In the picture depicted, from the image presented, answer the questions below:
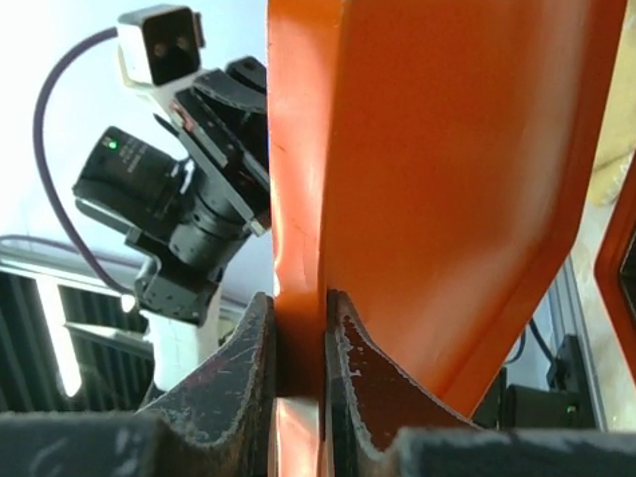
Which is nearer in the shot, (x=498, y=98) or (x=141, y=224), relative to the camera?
(x=498, y=98)

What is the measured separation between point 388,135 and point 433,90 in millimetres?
27

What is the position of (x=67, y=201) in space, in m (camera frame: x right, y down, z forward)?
(-0.408, -0.061, 0.944)

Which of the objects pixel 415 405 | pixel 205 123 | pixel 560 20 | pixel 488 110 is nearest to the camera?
pixel 415 405

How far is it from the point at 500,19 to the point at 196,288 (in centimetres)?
30.3

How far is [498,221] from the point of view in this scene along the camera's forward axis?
268 mm

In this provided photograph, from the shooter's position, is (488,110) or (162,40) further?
(162,40)

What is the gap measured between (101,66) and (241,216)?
534 millimetres

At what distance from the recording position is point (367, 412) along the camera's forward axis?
76mm

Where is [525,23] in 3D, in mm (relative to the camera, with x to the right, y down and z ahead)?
(82, -85, 225)

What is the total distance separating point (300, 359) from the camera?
0.114m

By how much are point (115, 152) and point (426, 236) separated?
0.831 feet

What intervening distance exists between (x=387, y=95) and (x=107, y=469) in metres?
0.141

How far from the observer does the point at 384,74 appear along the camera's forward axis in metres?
0.155

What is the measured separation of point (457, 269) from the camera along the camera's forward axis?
0.241 metres

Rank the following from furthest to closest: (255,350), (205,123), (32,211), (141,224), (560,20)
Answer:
(32,211)
(141,224)
(205,123)
(560,20)
(255,350)

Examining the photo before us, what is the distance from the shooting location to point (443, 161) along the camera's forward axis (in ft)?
0.660

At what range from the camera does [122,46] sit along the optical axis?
34.1cm

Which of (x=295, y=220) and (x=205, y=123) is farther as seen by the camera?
(x=205, y=123)

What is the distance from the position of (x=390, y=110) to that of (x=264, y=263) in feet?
2.480

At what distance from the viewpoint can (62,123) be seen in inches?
33.79

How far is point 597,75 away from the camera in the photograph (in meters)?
0.314

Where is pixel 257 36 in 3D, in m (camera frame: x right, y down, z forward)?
(-0.074, -0.249, 0.708)
